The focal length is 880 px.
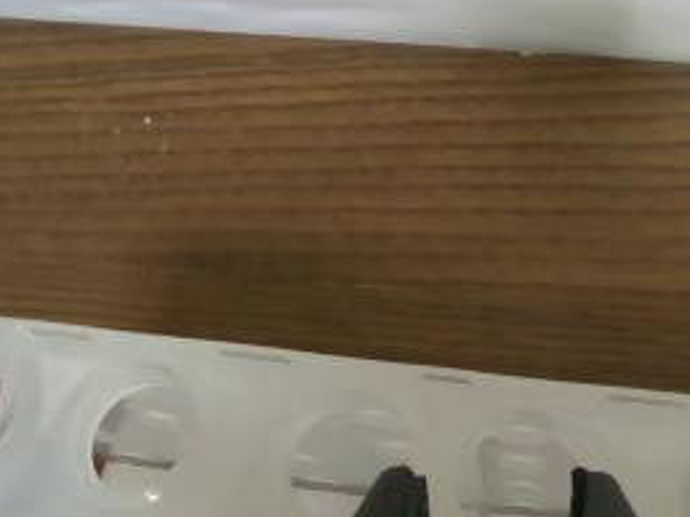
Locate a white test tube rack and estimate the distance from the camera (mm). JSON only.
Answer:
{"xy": [209, 491], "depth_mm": 129}

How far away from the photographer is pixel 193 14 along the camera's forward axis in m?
0.298

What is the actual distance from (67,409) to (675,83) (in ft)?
0.667

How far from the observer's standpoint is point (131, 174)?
0.924 feet

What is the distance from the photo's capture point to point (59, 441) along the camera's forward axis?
0.137 m

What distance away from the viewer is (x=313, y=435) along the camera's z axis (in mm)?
129

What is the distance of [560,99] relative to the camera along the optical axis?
0.865 feet

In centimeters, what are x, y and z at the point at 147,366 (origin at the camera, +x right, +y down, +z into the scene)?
(-2.9, 1.6, 13.9)

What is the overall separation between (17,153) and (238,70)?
7.2cm

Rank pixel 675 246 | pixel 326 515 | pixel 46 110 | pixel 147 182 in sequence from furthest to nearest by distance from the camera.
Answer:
pixel 46 110 > pixel 147 182 > pixel 675 246 > pixel 326 515

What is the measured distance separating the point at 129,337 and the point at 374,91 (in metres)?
0.156

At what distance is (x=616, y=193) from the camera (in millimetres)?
246

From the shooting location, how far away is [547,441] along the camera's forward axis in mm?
124

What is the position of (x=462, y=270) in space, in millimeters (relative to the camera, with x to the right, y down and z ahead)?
(33, 3, 243)

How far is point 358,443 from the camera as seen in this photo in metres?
0.128

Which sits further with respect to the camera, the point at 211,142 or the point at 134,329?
the point at 211,142

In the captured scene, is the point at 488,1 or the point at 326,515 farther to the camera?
the point at 488,1

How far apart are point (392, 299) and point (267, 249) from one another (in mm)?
41
